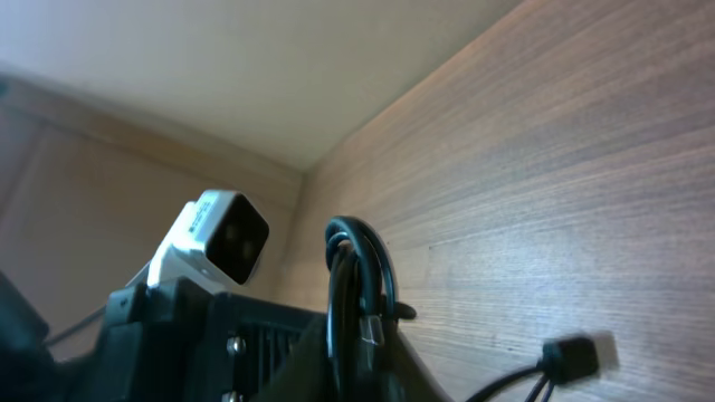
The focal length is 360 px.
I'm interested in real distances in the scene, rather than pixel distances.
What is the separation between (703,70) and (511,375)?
0.250 meters

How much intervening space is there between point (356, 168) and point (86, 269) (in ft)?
2.082

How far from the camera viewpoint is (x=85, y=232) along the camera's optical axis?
800 mm

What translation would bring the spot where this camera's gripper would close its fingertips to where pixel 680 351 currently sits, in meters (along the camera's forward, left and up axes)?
(0.104, -0.182, -0.049)

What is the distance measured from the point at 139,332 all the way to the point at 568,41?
1.320 ft

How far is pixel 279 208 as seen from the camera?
0.985 m

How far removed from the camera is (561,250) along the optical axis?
0.279m

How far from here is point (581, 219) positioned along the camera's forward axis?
10.75 inches

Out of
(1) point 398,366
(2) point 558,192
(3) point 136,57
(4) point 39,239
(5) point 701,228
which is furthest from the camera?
(4) point 39,239

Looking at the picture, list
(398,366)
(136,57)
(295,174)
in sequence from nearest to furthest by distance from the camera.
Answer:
(398,366)
(136,57)
(295,174)

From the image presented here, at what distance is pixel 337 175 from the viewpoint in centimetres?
78.7

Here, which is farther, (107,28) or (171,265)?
(107,28)

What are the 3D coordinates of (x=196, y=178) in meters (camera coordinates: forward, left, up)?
(0.917, 0.400, 0.056)

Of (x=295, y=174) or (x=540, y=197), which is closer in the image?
(x=540, y=197)

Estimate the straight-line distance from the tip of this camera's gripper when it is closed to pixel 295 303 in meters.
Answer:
0.703

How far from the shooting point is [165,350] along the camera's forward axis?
0.139 metres

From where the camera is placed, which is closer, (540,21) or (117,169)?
(540,21)

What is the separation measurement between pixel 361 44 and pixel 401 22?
76mm

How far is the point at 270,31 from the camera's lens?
56.3cm

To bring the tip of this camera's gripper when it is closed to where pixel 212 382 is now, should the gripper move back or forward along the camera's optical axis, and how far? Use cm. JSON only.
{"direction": "forward", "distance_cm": 4.4}

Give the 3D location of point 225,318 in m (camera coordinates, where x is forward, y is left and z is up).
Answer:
(0.153, 0.054, -0.050)

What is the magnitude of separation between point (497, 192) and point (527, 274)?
3.57 inches

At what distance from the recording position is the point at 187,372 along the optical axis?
0.142 meters

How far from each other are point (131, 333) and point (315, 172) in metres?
0.816

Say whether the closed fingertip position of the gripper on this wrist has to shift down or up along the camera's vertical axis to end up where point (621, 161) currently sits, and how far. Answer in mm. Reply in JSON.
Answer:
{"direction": "up", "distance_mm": 63}

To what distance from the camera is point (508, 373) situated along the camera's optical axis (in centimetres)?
28.5

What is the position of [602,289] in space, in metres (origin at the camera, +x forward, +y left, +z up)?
(0.245, -0.170, -0.061)
